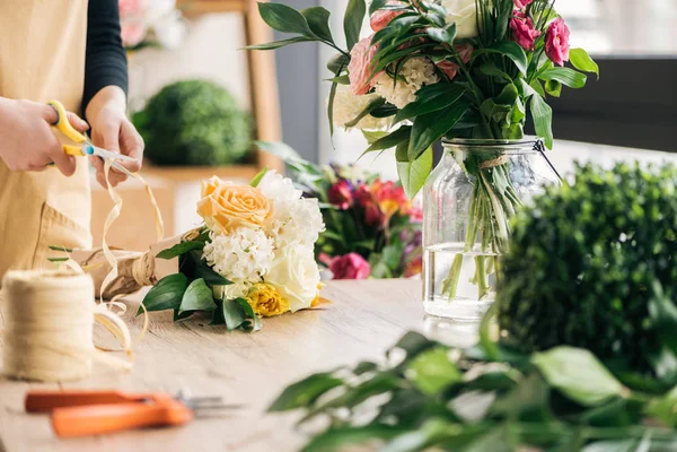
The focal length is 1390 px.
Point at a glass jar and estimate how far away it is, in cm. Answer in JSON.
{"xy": [475, 219], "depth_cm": 154.7}
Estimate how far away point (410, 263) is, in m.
2.06
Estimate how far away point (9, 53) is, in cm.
190.0
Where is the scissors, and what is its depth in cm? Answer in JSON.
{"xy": [85, 141], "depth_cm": 165.5}
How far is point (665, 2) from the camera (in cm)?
232.5
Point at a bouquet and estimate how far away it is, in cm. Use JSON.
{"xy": [245, 254], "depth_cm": 156.3}
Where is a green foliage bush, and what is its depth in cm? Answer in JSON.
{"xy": [194, 125], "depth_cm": 324.2}
